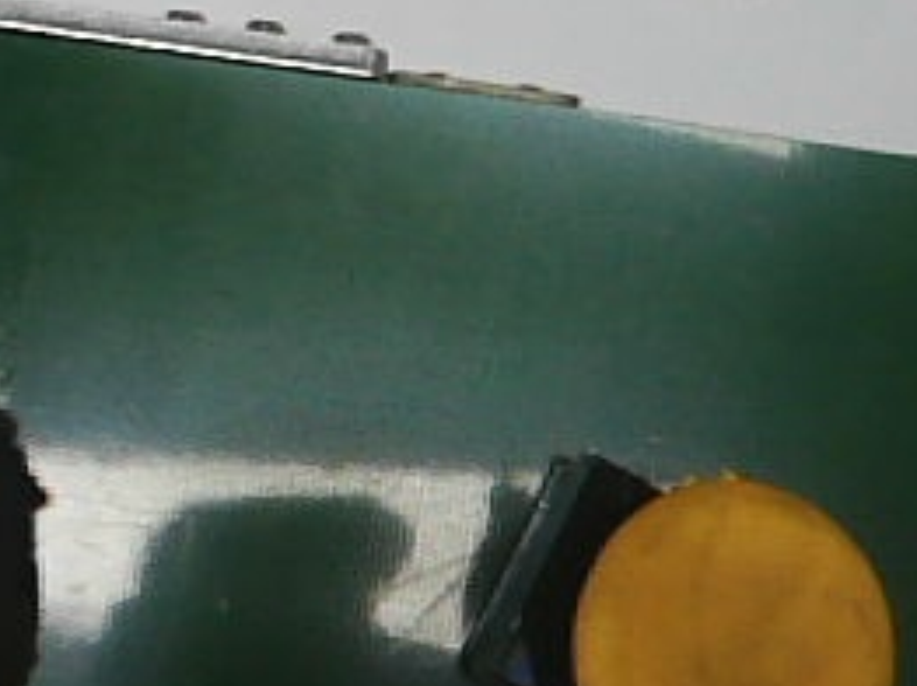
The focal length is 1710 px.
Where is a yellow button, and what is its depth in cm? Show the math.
Location: (729, 642)
Edge pixels: (575, 651), (894, 651)
Size in the image = 894 - 575 = 319 px
Actual size ≈ 3.5 cm
Distance from the camera = focal length · actual size / size in the image = 1710 · 3.5 / 319 = 18.8 cm
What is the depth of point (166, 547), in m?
0.26
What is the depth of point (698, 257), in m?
0.28
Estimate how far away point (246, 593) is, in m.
0.26
